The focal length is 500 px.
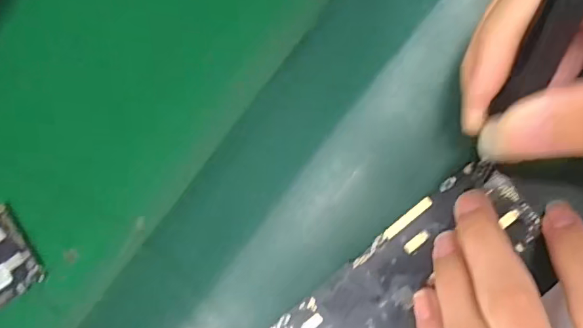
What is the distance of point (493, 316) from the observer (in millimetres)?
159

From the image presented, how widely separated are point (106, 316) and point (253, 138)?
11.4 centimetres

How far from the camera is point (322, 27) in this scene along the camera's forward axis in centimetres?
23.0

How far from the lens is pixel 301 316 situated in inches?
8.72

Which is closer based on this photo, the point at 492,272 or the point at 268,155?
the point at 492,272

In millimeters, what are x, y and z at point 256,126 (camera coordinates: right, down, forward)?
(-14, -16, 236)

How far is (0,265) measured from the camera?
279 mm

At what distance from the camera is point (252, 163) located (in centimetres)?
23.8

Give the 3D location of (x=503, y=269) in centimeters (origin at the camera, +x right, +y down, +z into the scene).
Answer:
(7.6, 3.7, 16.3)

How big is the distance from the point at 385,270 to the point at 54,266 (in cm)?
16.8

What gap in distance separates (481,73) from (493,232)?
0.064 meters

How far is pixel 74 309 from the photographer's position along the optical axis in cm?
26.2

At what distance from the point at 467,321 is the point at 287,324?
0.088 metres

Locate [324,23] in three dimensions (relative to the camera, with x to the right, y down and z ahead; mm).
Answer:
(17, -61, 230)

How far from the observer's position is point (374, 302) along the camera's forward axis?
0.212 metres

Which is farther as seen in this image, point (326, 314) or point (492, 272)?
point (326, 314)

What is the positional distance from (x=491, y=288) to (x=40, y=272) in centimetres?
22.4

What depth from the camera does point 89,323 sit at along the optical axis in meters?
0.257

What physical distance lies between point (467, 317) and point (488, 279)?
0.016 metres

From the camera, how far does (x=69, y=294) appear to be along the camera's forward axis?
0.871 ft
